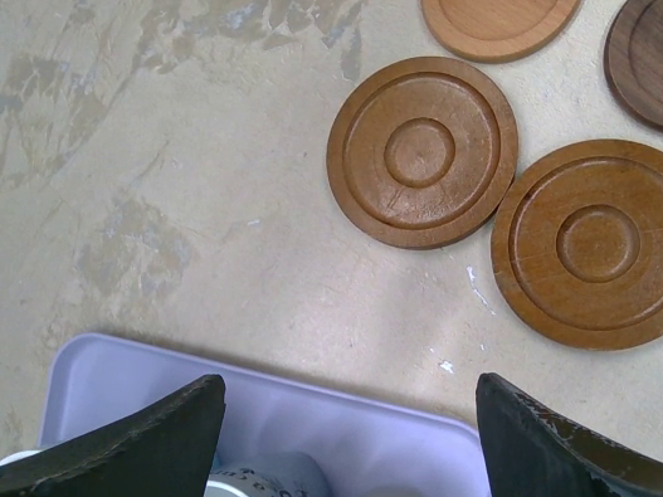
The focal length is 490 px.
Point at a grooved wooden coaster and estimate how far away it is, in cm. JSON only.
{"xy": [605, 243], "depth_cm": 25.3}
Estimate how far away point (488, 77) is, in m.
0.267
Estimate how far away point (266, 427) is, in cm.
30.2
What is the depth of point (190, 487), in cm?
11.9
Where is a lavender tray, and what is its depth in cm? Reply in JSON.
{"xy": [367, 444], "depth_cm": 28.4}
